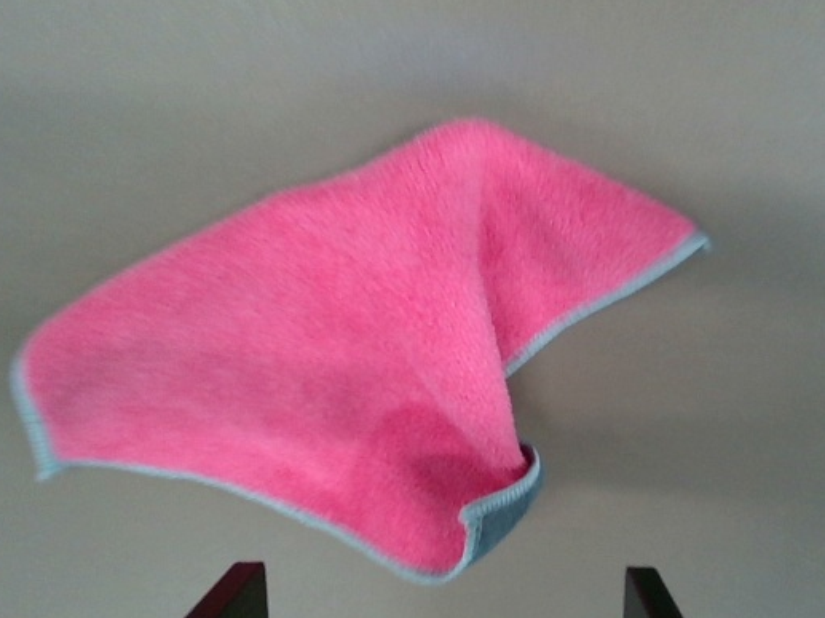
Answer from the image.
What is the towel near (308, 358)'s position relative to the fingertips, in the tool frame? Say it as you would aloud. left two inches; up two inches; forward four inches
